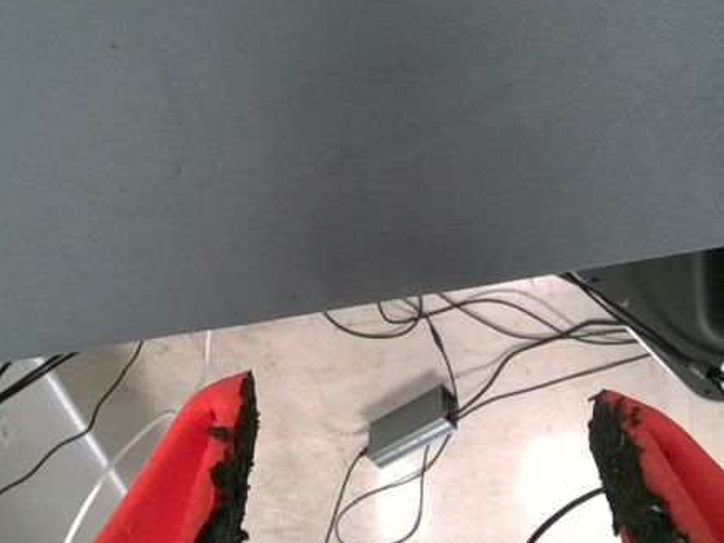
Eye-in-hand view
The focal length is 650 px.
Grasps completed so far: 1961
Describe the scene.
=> A plain grey surface fills the upper part of the view, with a pale, shiny floor beyond its edge. On the floor is a grey metal box with dark cables running from it and around it. Two red gripper fingers with worn black pads reach in from the bottom.
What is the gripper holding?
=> Nothing; the space between its fingers is empty.
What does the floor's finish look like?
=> It is pale and glossy, with faint mottling and bright reflections.
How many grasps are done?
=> 1961 grasps
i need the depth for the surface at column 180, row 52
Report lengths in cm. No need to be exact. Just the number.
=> 19
